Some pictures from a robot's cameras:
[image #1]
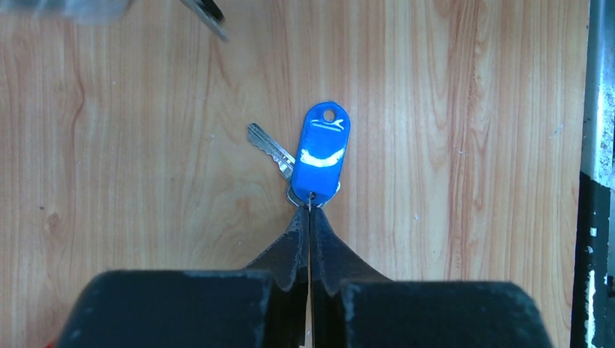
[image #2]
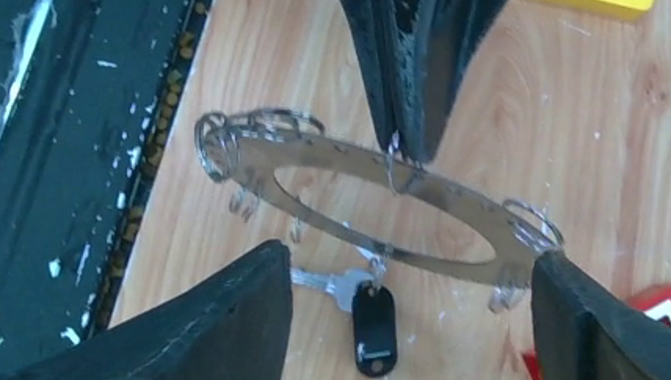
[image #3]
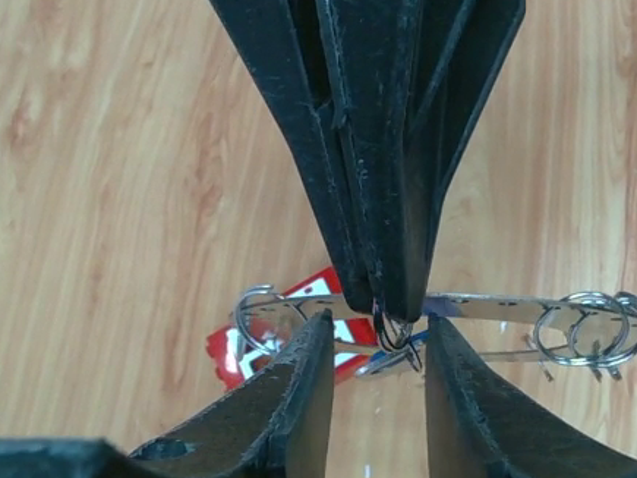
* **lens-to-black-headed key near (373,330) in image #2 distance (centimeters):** 34.4
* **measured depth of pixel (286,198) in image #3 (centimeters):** 46.5
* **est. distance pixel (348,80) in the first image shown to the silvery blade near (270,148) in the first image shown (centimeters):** 5.0
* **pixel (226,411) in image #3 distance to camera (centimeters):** 9.2
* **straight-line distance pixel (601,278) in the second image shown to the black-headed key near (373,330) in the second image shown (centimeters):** 14.1
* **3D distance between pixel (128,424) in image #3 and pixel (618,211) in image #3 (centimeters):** 36.4
